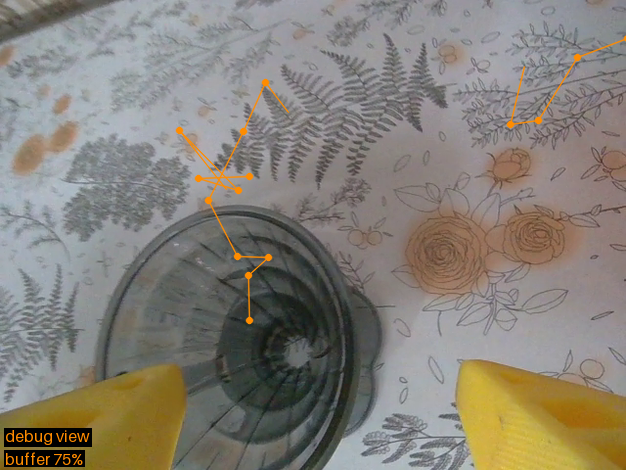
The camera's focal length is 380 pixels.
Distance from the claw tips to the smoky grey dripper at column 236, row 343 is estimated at 10 cm.
